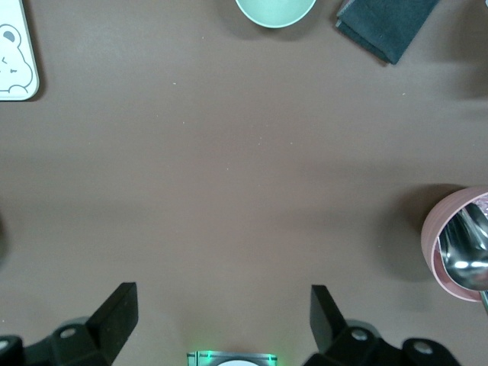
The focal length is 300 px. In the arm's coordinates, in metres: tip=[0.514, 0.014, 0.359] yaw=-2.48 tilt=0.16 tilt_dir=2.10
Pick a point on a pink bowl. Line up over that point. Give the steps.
Pink bowl: pixel (447, 207)
Spot straight below the gripper: (241, 163)
Gap right in the image: about 0.320 m
Gap up in the image: about -0.059 m
Image right, in the arm's axes = (cos(yaw), sin(yaw)) = (cos(-2.48), sin(-2.48)) = (-0.789, -0.614)
Image up, in the arm's axes = (-sin(yaw), cos(yaw)) = (0.614, -0.789)
Move = gap right * image right + gap up * image up = 0.320 * (-0.789, -0.614) + (-0.059) * (0.614, -0.789) = (-0.289, -0.150) m
Goal = tip + move = (0.514, 0.014) + (-0.289, -0.150) = (0.225, -0.136) m
Length of the move = sqrt((-0.289)^2 + (-0.150)^2) = 0.326 m
Lined up before moving (within 0.02 m)? 0.326 >= 0.02, so no
